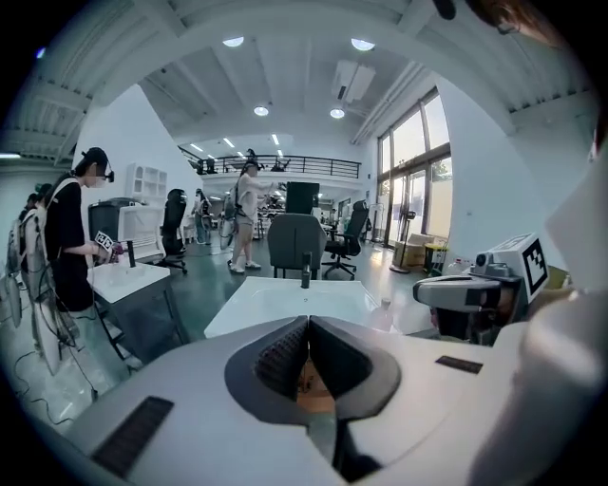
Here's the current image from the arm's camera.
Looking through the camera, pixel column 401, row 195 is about 3.75 m away.
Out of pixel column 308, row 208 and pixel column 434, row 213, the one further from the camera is pixel column 434, row 213.
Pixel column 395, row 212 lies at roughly 4.04 m from the camera.
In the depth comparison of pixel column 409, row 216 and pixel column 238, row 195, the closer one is pixel column 238, row 195.
